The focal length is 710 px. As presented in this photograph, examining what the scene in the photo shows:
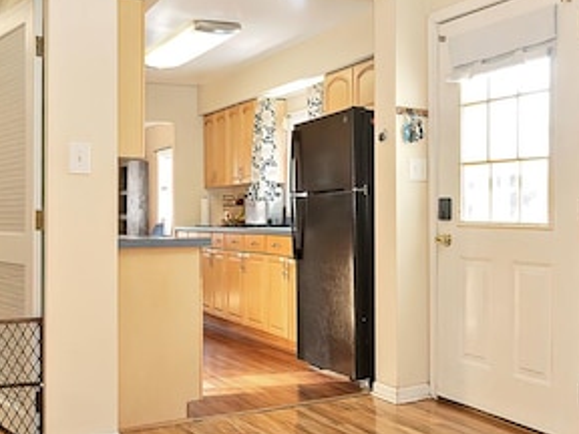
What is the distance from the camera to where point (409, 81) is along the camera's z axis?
12.8 ft

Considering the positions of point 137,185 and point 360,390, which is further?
point 137,185

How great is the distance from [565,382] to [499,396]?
0.43m

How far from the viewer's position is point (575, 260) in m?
3.09

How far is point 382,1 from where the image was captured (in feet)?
13.0

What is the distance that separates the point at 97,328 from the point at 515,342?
1.95 m

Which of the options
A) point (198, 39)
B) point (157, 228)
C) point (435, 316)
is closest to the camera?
point (435, 316)

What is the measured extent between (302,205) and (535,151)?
1674 millimetres

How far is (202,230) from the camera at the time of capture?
6768 mm

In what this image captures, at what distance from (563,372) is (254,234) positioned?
306 cm

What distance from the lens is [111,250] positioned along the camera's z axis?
9.96 feet

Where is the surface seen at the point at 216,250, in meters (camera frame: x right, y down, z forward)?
(-0.68, 0.31, 6.52)

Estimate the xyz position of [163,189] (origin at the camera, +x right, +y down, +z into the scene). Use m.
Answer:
(-1.42, -0.30, 7.97)

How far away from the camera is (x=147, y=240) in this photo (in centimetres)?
341

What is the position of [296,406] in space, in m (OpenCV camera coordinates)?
(0.04, 1.03, 3.77)

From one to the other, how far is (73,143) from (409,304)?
1962mm

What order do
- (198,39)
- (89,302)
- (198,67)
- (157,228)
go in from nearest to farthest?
(89,302)
(198,39)
(198,67)
(157,228)

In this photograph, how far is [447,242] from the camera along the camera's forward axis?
381 centimetres

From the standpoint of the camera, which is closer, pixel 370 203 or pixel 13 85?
pixel 13 85

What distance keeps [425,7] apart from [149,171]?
490 cm

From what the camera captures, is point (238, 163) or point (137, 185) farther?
point (137, 185)

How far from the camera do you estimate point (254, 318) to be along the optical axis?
576 centimetres

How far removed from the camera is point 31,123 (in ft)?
9.83
